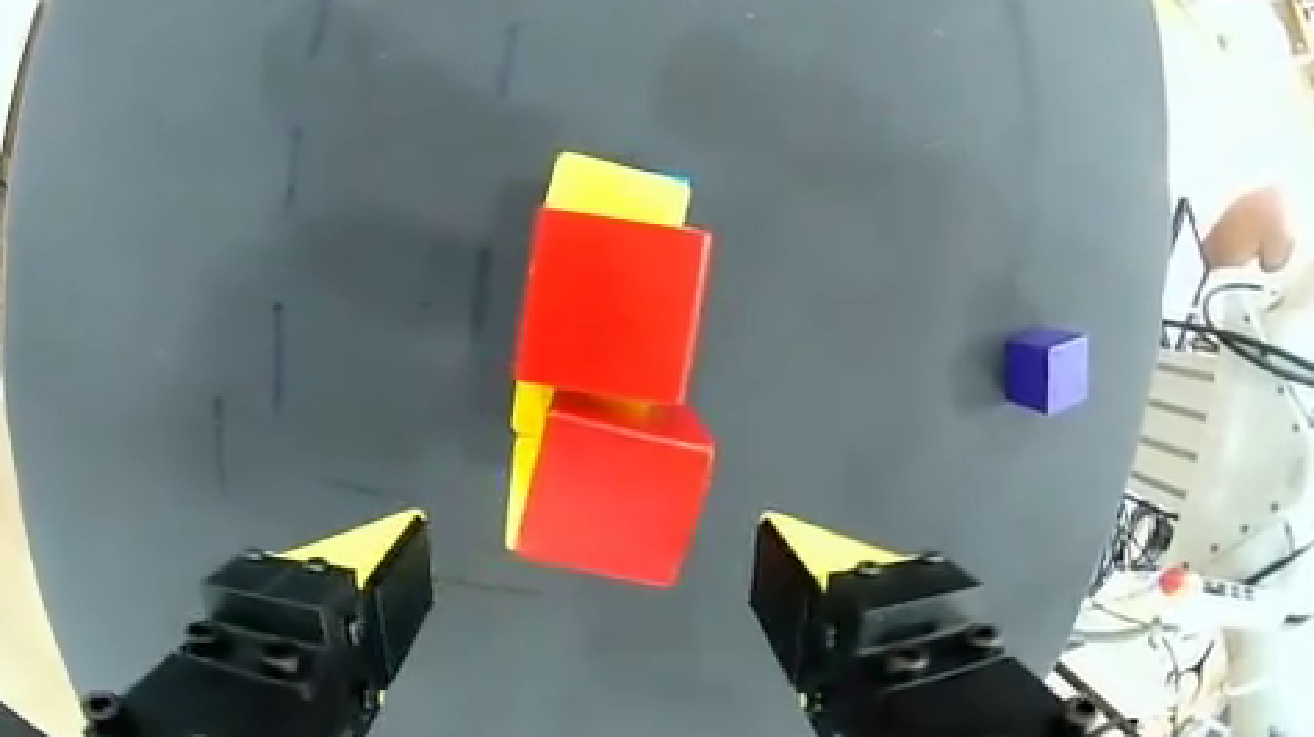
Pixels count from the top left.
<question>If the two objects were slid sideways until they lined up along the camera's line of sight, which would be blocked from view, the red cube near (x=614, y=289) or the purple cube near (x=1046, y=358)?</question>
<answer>The purple cube.</answer>
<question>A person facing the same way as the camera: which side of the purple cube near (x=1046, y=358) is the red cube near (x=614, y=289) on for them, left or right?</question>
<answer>Left.</answer>
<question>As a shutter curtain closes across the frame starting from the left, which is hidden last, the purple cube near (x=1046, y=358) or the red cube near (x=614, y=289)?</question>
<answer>The purple cube.</answer>
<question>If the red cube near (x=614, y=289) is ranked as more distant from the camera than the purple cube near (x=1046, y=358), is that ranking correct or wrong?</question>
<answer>Wrong.</answer>
